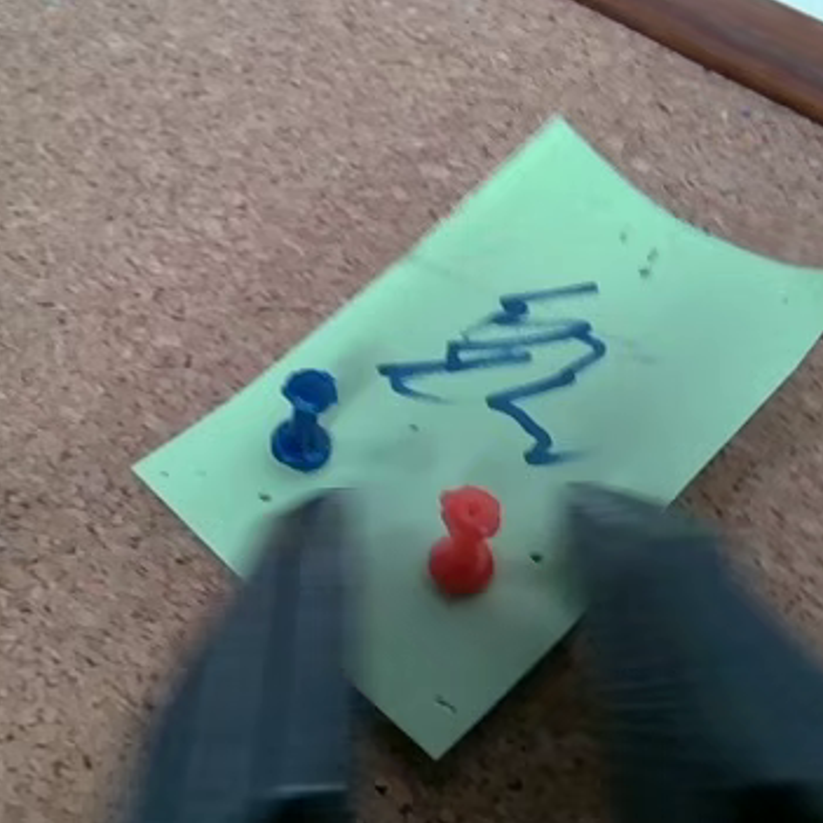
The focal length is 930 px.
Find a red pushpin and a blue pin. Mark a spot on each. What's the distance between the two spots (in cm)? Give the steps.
Red pushpin: pixel (460, 563), depth: about 10.1 cm
Blue pin: pixel (298, 444), depth: about 11.2 cm
Offset across the image: about 2.3 cm
Depth offset = 11.2 - 10.1 = 1.1 cm
Distance = sqrt(offset across the image^2 + depth offset^2) = sqrt(2.3^2 + 1.1^2) = 2.5 cm
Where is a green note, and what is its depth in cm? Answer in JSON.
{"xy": [566, 338], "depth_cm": 11.9}
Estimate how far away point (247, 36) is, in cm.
16.0
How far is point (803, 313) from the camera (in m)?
0.118
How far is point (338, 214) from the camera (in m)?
0.136
